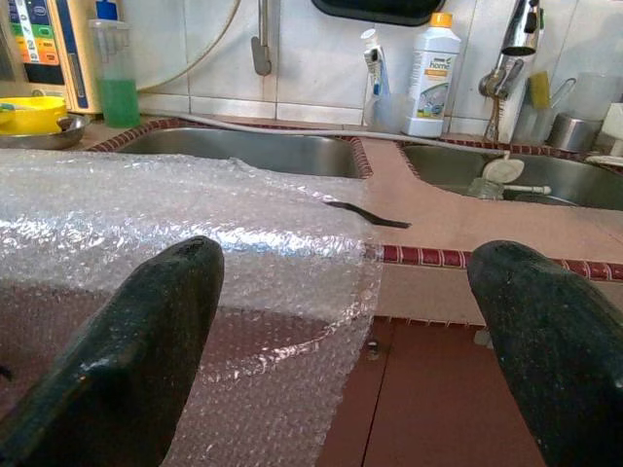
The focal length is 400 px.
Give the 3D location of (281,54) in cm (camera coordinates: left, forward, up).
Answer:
(5.7, 79.9, 35.7)

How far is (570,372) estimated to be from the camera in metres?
0.064

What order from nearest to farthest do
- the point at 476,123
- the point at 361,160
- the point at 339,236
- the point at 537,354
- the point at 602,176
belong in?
the point at 537,354 → the point at 339,236 → the point at 361,160 → the point at 602,176 → the point at 476,123

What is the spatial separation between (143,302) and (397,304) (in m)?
0.326

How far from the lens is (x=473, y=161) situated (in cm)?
77.4

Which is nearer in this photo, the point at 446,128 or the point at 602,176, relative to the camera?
the point at 602,176

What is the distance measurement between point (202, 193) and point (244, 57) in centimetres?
51.5

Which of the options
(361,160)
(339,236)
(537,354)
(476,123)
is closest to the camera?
(537,354)

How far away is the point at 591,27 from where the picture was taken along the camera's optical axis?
28.92 inches

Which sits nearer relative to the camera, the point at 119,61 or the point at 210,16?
the point at 119,61

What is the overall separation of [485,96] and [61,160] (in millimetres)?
769

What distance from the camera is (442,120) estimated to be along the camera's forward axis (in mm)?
769

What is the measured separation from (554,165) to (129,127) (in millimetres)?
806

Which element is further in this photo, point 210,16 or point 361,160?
point 210,16

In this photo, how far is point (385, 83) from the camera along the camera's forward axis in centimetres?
71.9

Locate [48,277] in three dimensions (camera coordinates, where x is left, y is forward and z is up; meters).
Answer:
(0.236, 0.354, -0.043)

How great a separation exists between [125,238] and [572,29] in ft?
2.822

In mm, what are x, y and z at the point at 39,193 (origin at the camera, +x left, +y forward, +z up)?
(262, 379, 36)

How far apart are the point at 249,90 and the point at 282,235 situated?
58.1 cm

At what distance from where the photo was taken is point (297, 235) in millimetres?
345

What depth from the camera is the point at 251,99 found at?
0.838m

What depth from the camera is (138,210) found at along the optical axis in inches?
14.15

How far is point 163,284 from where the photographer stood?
2.85 inches
